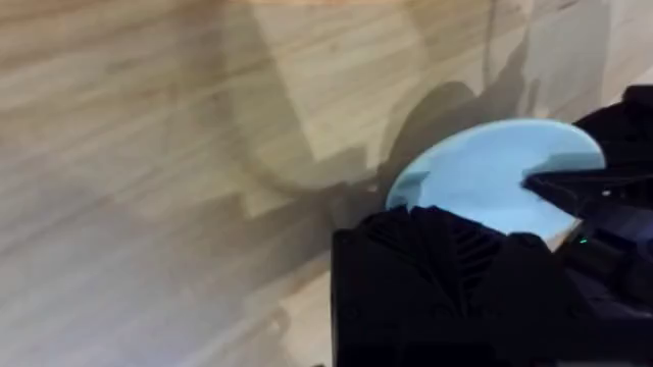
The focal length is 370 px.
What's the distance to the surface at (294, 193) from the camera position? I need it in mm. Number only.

162

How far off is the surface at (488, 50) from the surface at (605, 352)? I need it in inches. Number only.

6.5

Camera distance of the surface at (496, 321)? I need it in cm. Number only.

10.9

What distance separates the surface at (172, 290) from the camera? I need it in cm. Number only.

14.3

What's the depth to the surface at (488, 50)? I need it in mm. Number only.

213

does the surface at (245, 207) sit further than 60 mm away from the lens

yep

